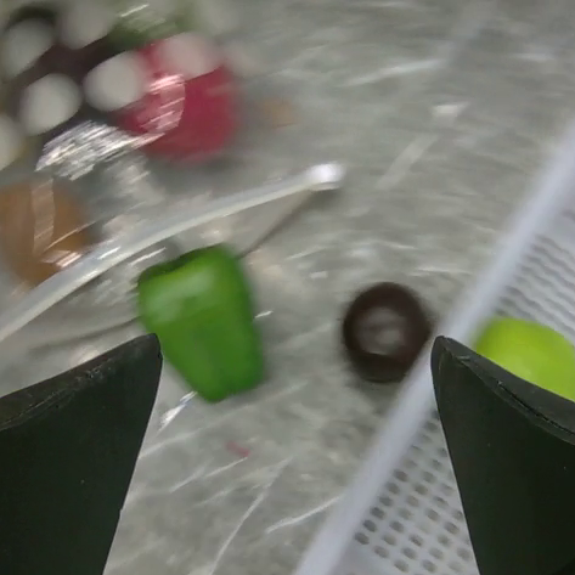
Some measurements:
Going sideways from the left border of the picture to the smooth lime apple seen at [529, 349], would the path cross the green pepper seen at [195, 297]'s horizontal position?
Answer:
yes
To stack the green pepper seen at [195, 297] on top of the smooth lime apple, which way across the picture must the green pepper seen at [195, 297] be moved, left or right?
Answer:
right
